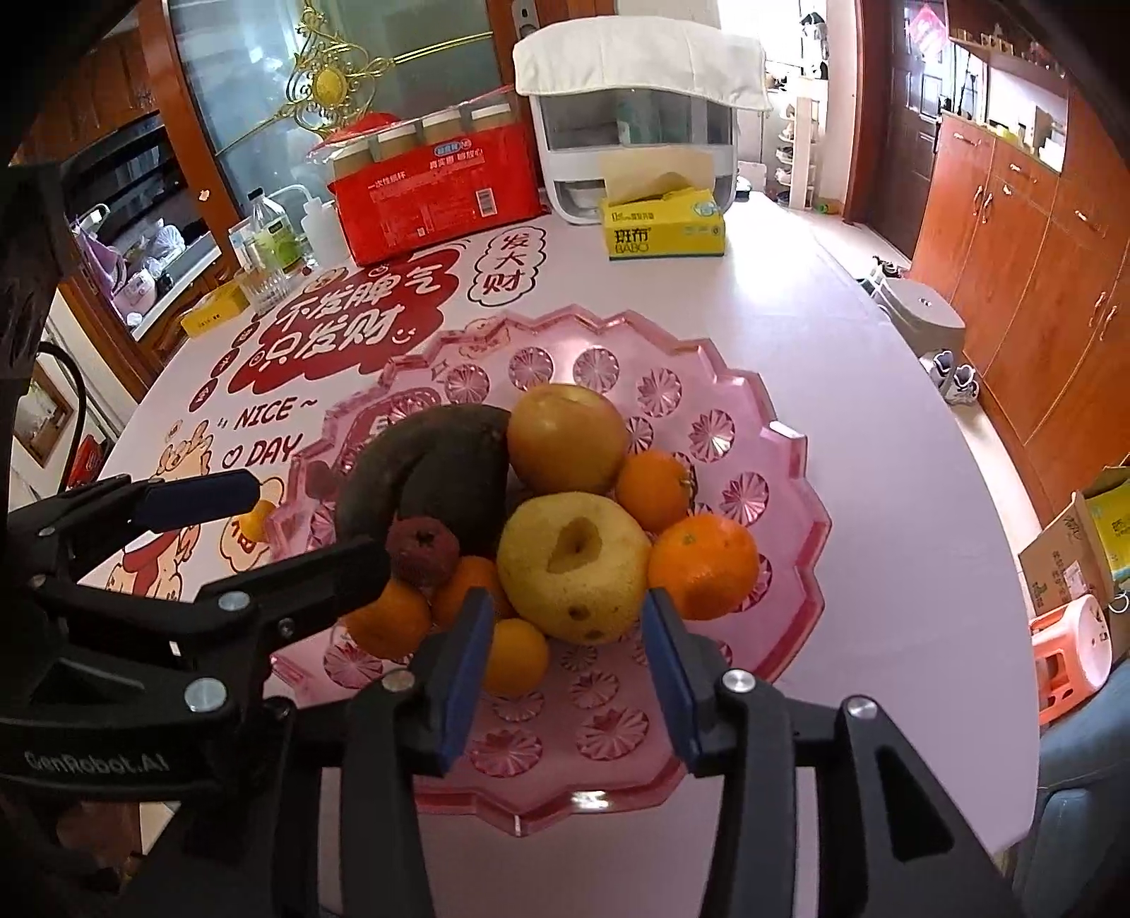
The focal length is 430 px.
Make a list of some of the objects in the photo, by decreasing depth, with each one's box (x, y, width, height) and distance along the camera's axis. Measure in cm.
white plastic bottle: [301, 197, 49, 71], 53.9 cm
red paper cup package: [330, 90, 212, 175], 45.9 cm
yellow tissue box: [602, 189, 123, 71], 38.5 cm
brown apple: [507, 383, 122, 111], 20.5 cm
orange tangerine: [614, 450, 80, 84], 20.1 cm
orange tangerine: [432, 556, 82, 74], 19.1 cm
dark red fruit: [386, 516, 74, 72], 17.7 cm
orange tangerine: [648, 513, 111, 107], 15.4 cm
pink plastic fruit plate: [268, 307, 563, 528], 14.7 cm

